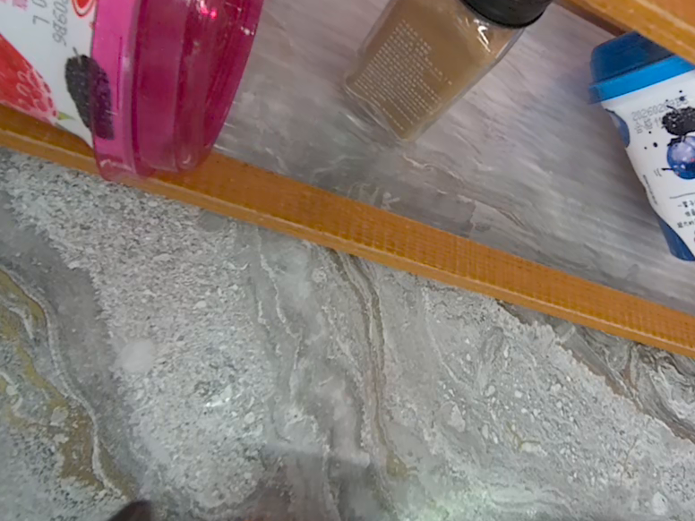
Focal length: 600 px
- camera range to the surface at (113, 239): 25 cm.
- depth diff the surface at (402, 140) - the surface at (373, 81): 4 cm.
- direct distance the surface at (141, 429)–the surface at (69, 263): 6 cm.
